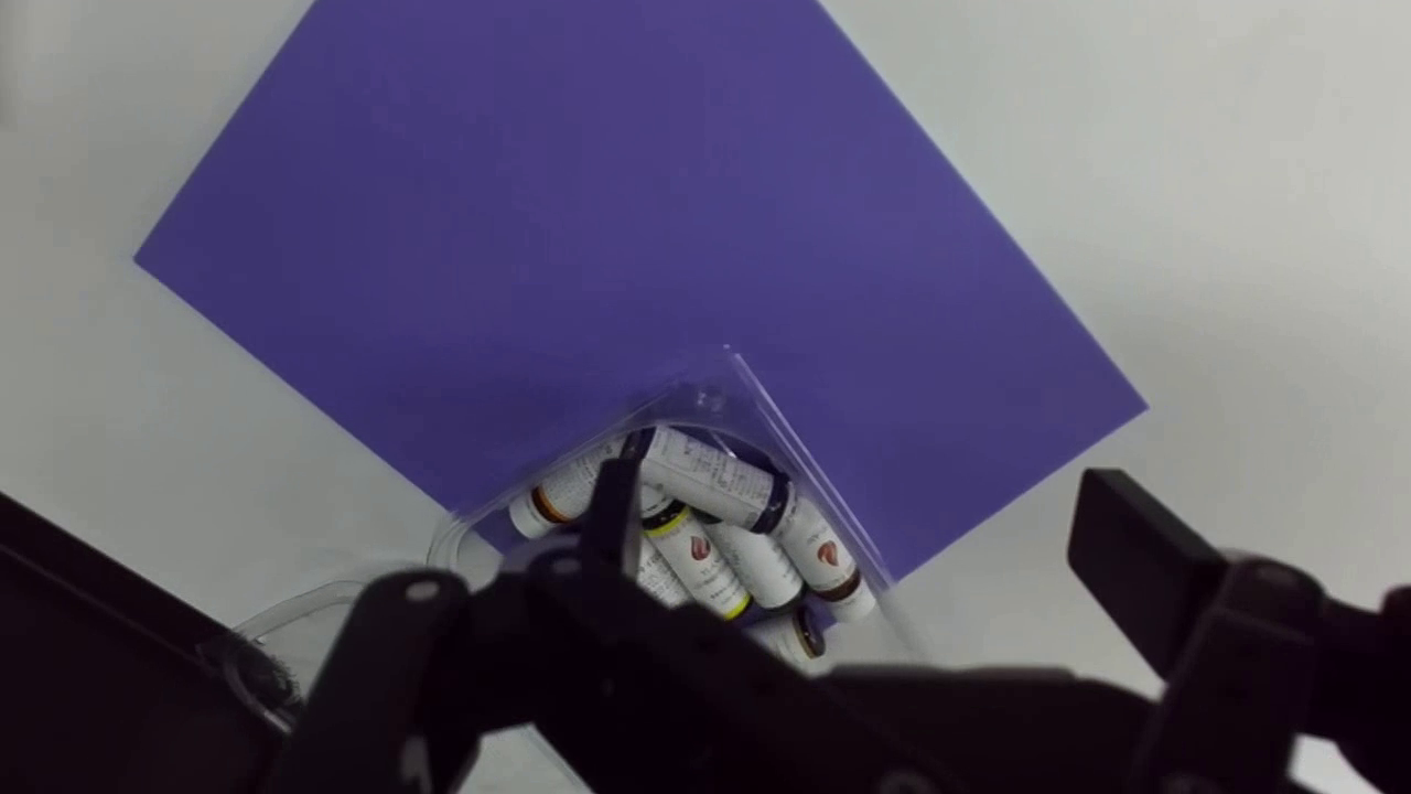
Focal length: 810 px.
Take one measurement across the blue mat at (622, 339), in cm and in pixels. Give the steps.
Actual span ≈ 24.5 cm
Opposite edges: (486, 511), (854, 49)
Span in pixels = √((854 − 486)² + (511 − 49)²) = 591 px
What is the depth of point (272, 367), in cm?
34.3
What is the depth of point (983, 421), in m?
0.336
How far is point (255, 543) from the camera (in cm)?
38.5
